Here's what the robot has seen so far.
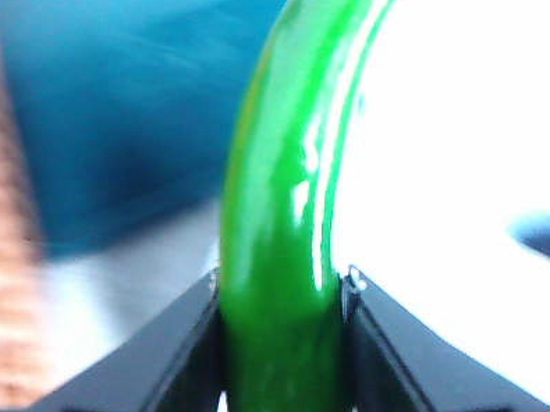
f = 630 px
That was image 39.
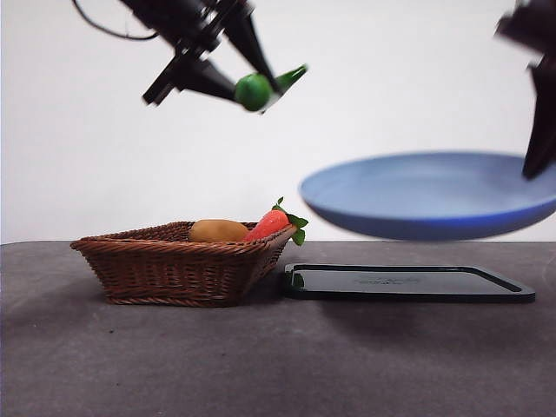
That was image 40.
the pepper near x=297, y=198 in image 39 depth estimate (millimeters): 106
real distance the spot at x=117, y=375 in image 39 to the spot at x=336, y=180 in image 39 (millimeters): 47
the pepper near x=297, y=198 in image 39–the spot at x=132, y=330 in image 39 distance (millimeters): 233
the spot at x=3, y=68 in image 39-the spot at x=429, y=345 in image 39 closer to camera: spot at x=429, y=345 in image 39
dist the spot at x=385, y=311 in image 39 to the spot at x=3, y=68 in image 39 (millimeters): 255
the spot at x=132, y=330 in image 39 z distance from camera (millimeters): 318
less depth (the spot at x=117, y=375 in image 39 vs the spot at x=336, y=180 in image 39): spot at x=117, y=375 in image 39
